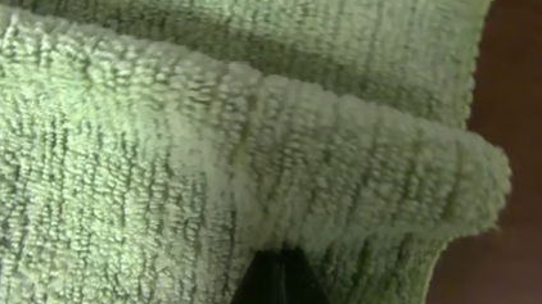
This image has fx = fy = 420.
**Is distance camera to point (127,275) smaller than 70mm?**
nope

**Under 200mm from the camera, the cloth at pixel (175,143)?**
yep

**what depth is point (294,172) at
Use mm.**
86mm

